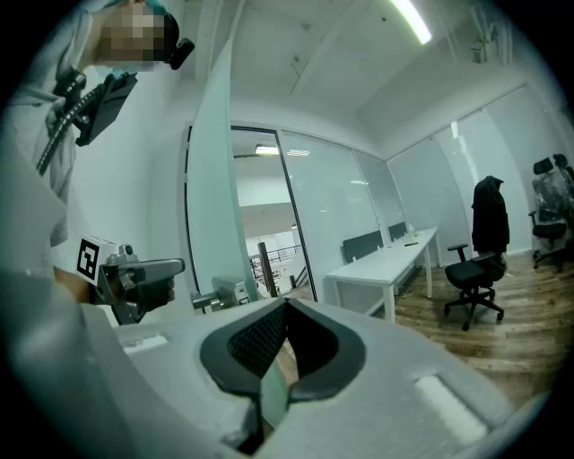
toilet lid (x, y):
not visible
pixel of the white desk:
(x=386, y=264)
